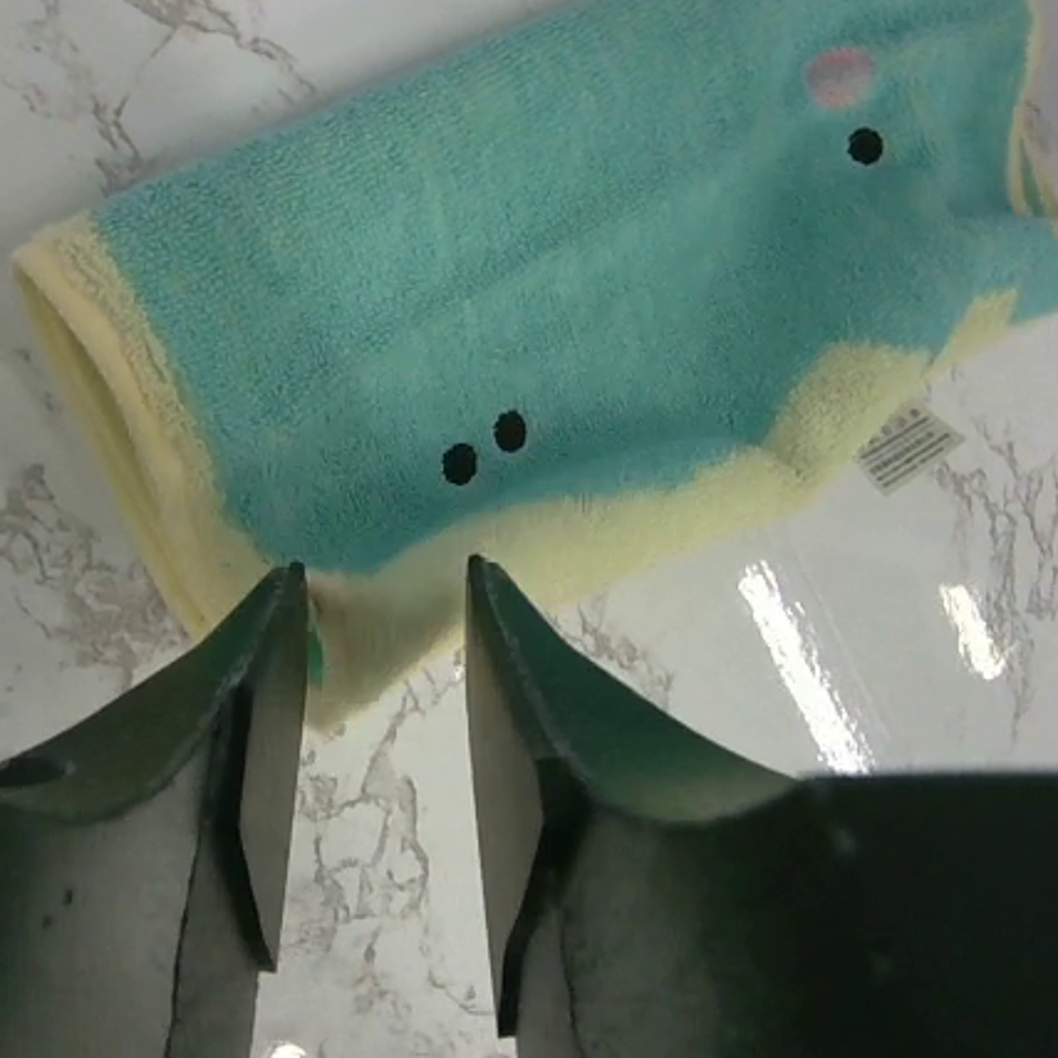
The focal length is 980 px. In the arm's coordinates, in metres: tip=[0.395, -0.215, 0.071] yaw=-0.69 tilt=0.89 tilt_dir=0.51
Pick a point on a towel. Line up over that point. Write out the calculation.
Towel: at (558, 308)
Where the gripper would land: (299, 551)
Offset right in the image ≈ 0.058 m
Offset up in the image ≈ 0.047 m
Image right, in the arm's axes = (cos(yaw), sin(yaw)) = (cos(-0.69), sin(-0.69)) = (0.771, -0.637)
Image up, in the arm's axes = (-sin(yaw), cos(yaw)) = (0.637, 0.771)
Move = offset right · image right + offset up · image up = 0.058 · (0.771, -0.637) + 0.047 · (0.637, 0.771) = (0.075, -0.001) m
New position = tip + move = (0.395, -0.215) + (0.075, -0.001) = (0.470, -0.216) m
Distance to move = √(0.075² + (-0.001)²) = 0.075 m
Lined up before moving (within 0.02 m)? 0.075 ≥ 0.02, so no
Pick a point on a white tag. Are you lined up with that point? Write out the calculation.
White tag: at (915, 439)
Where the gripper would land: (299, 551)
Offset right in the image ≈ 0.198 m
Offset up in the image ≈ 0.016 m
Image right, in the arm's axes = (cos(yaw), sin(yaw)) = (cos(-0.69), sin(-0.69)) = (0.771, -0.637)
Image up, in the arm's axes = (-sin(yaw), cos(yaw)) = (0.637, 0.771)
Move = offset right · image right + offset up · image up = 0.198 · (0.771, -0.637) + 0.016 · (0.637, 0.771) = (0.163, -0.114) m
New position = tip + move = (0.395, -0.215) + (0.163, -0.114) = (0.558, -0.329) m
Distance to move = √(0.163² + (-0.114)²) = 0.199 m
Lined up (within 0.02 m)? 0.199 ≥ 0.02, so no
